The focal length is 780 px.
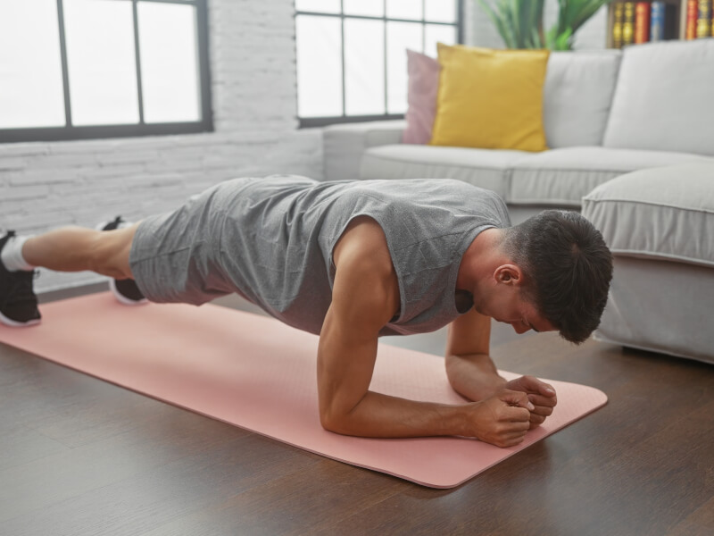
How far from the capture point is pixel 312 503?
1.30 meters

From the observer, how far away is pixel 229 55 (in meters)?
3.47

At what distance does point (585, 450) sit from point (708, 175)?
34.3 inches

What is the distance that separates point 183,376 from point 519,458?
2.86 feet

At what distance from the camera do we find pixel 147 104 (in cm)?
336

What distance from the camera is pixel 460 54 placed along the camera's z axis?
3.40 m

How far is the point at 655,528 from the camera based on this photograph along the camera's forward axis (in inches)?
48.1

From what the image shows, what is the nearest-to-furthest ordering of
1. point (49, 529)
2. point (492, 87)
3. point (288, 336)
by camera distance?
point (49, 529) → point (288, 336) → point (492, 87)

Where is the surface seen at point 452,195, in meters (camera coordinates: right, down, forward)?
(0.19, -0.15, 1.59)

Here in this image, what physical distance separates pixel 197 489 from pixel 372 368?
38 cm

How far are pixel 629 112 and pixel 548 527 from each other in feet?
7.50

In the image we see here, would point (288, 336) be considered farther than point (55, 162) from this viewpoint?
No

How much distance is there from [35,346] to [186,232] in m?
0.67

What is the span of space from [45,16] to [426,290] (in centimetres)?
226

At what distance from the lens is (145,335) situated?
88.7 inches

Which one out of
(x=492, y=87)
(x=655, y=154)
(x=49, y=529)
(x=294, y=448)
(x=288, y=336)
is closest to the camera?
(x=49, y=529)

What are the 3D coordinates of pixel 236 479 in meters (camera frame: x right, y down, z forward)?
(-0.22, 0.38, 1.39)

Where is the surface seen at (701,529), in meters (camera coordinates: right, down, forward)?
(0.53, 0.40, 1.22)

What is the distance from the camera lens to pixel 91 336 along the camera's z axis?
2.26m

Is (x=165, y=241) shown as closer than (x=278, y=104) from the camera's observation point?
Yes

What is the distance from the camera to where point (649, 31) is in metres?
4.20

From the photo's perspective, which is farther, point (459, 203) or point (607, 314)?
point (607, 314)

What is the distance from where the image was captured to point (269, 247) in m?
1.67
